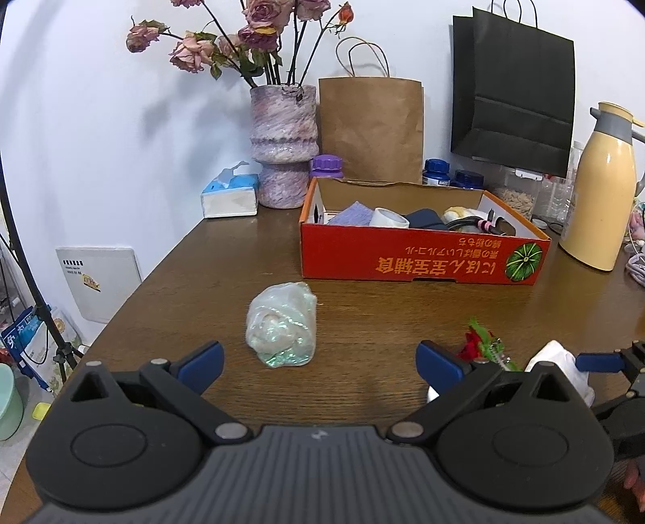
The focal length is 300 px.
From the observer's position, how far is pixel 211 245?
0.441 m

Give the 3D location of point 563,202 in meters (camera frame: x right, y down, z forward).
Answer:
(0.632, -0.173, 0.581)

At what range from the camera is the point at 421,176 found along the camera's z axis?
561 millimetres

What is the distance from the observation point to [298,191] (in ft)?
1.846

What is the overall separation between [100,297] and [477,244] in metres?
1.132

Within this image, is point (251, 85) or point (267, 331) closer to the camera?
point (267, 331)

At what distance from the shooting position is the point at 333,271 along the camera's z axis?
1.143ft

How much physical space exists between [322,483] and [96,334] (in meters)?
1.361

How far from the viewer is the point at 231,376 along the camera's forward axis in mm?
229

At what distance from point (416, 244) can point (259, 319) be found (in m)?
0.194

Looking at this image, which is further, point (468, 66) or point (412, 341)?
point (468, 66)

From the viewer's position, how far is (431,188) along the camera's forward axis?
1.656ft

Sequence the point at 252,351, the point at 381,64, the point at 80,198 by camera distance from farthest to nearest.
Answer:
the point at 80,198
the point at 381,64
the point at 252,351

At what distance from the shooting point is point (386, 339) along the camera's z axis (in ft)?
0.884

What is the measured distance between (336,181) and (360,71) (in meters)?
0.265

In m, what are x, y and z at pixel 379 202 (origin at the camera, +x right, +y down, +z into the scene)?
(0.106, -0.119, 0.529)

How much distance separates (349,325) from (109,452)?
256mm

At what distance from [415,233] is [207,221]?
0.383m

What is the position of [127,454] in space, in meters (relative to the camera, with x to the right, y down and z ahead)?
(-0.039, 0.037, 0.043)

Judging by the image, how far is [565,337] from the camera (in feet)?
0.826

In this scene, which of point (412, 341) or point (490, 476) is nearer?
point (490, 476)

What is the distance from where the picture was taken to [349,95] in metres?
0.503

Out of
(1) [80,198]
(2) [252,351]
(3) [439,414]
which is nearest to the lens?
(3) [439,414]
